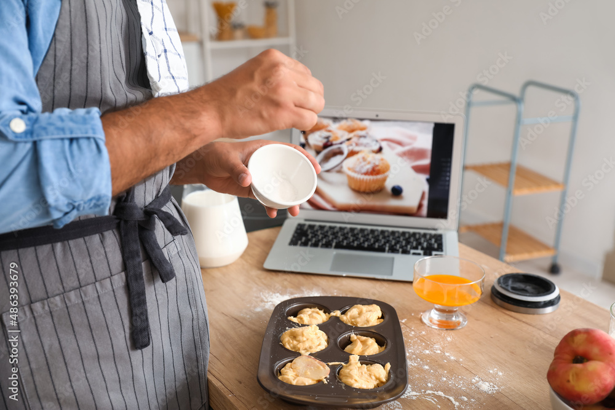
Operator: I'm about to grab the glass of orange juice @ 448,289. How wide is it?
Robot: 0.10 metres.
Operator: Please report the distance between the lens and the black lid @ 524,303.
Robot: 1.18 metres.
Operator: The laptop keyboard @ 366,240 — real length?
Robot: 0.26 metres.
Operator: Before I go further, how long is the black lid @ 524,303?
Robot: 0.10 metres.
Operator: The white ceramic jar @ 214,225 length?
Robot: 0.14 metres.
